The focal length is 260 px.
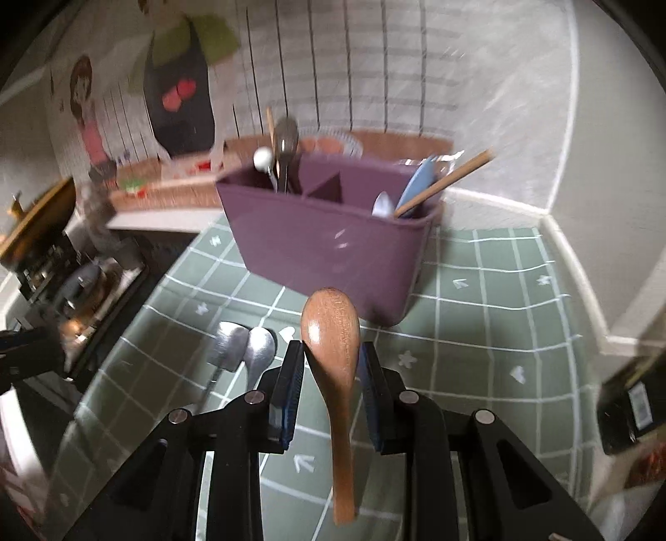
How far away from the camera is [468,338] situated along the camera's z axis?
0.634 feet

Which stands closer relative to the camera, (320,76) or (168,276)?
(320,76)

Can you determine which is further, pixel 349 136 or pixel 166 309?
pixel 349 136

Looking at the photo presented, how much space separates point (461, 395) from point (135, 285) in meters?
0.377

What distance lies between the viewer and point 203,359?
0.649 ft

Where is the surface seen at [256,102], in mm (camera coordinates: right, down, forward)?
(-98, -233, 261)

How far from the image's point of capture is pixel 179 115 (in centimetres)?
29.1

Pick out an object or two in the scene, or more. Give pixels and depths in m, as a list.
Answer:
- purple utensil caddy (328, 246): 0.180 m
- metal spoon (259, 352): 0.198 m
- wooden spoon (333, 329): 0.122 m
- metal spatula (227, 348): 0.203 m

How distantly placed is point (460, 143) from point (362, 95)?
12.2cm

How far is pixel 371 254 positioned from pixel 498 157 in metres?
0.220

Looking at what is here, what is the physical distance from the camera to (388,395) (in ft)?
0.265

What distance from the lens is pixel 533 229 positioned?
0.800 feet

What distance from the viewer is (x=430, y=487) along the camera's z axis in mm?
42

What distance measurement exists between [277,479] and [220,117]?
0.416 meters

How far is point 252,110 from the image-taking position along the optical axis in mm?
270

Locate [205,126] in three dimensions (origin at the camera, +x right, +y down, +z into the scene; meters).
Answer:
(-0.189, -0.235, 0.300)

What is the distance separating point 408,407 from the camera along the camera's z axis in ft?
0.239

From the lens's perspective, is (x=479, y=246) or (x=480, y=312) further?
(x=479, y=246)
